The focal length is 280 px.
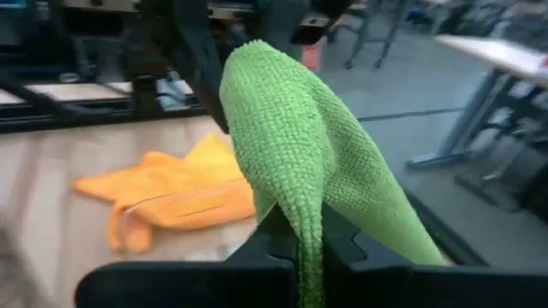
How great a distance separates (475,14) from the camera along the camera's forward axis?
14.771 ft

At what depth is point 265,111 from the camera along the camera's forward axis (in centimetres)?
9.8

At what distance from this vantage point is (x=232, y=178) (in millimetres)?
441

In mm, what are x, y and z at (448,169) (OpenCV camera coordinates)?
(1390, 113, 2202)

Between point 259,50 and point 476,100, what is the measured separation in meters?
2.380

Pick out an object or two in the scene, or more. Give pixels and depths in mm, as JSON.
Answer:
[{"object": "green towel", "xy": [306, 230], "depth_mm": 76}]

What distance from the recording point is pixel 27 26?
6.757 feet

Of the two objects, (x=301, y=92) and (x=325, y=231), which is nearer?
(x=325, y=231)

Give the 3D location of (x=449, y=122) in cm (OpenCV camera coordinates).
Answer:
(183.6, -34.4, 288.1)

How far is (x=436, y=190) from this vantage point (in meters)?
1.974

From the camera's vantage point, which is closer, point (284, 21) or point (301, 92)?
point (301, 92)

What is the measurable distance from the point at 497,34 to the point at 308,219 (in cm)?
542.2

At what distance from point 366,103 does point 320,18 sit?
9.156ft

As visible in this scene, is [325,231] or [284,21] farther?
[284,21]

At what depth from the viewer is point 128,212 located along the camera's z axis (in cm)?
35.0

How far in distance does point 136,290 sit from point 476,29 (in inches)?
238.01

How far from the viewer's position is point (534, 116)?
85.16 inches

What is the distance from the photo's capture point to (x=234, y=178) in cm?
44.2
